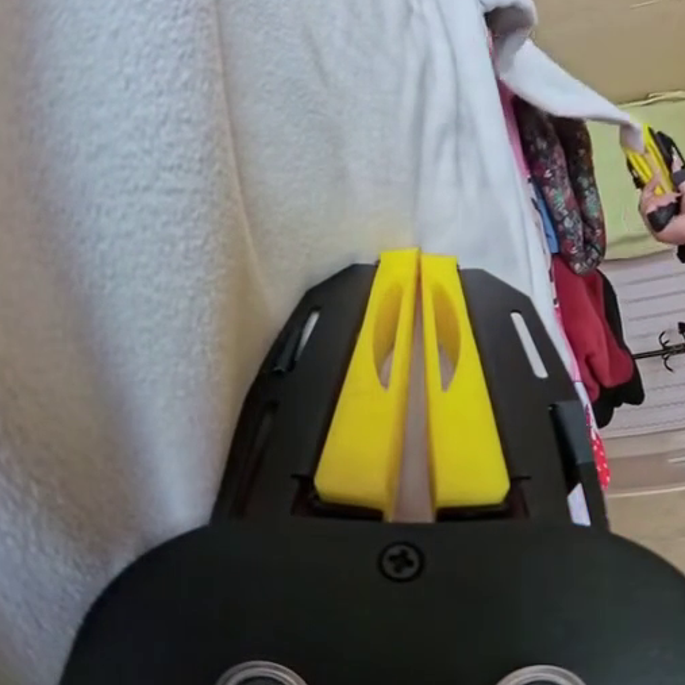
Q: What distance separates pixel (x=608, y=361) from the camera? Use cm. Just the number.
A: 65.1
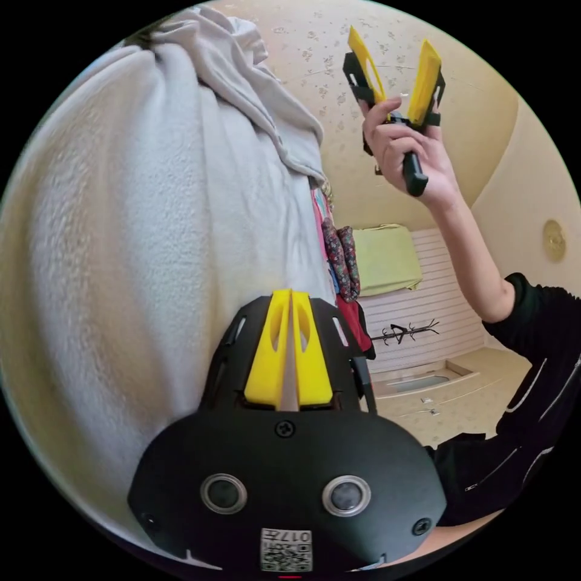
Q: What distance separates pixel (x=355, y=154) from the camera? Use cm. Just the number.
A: 129.4
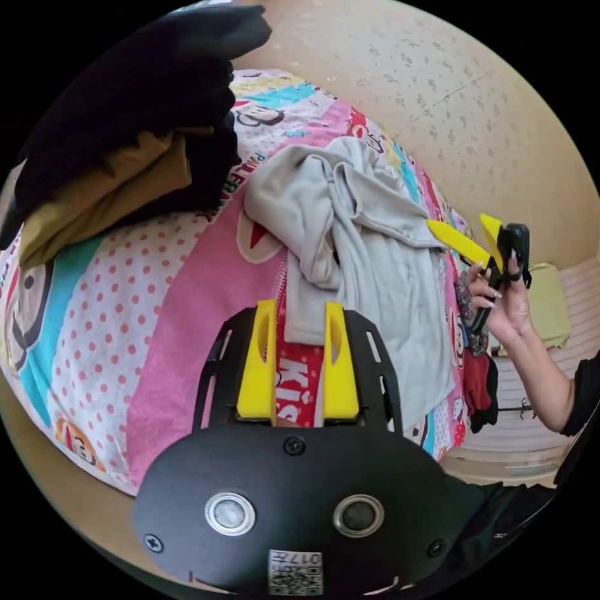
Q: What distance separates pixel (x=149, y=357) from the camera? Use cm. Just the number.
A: 14.5
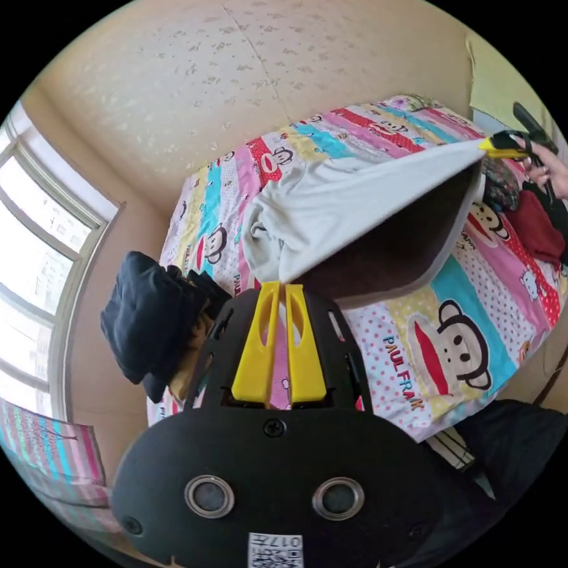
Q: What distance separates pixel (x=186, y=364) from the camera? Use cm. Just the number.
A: 43.4
